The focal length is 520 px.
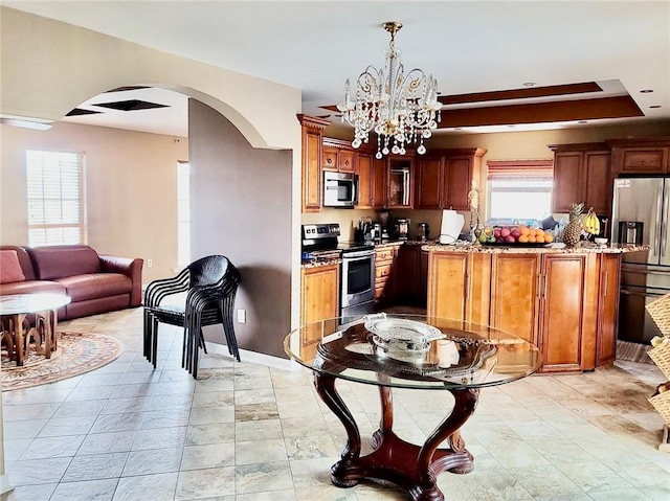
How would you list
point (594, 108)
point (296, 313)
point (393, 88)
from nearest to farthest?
1. point (393, 88)
2. point (296, 313)
3. point (594, 108)

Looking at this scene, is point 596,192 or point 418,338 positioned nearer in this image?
point 418,338

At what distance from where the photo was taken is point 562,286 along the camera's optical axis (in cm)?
454

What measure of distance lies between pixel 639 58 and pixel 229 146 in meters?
3.30

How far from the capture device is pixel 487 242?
4695 millimetres

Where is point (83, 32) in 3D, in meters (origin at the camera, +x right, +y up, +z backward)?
(-1.40, 1.21, -2.91)

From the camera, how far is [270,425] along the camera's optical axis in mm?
3500

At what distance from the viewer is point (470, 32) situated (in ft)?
9.70

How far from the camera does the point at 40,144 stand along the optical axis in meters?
6.67

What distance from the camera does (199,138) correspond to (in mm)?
5059

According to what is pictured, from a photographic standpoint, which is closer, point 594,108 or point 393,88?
point 393,88

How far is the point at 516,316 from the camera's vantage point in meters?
4.59

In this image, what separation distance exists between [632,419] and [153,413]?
132 inches

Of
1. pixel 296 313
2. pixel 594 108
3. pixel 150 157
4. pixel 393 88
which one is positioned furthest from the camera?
pixel 150 157

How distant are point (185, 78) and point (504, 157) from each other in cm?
480

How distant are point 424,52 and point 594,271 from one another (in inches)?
101

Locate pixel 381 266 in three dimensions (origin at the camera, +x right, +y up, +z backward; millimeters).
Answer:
(610, -206, -6840)

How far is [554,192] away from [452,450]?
444 centimetres

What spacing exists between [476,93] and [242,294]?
3.02 m

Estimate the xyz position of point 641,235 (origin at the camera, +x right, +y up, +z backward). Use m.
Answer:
(3.28, 0.16, -5.60)

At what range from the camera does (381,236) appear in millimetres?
7543

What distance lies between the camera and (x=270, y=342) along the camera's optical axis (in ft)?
15.6

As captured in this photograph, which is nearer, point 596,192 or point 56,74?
point 56,74
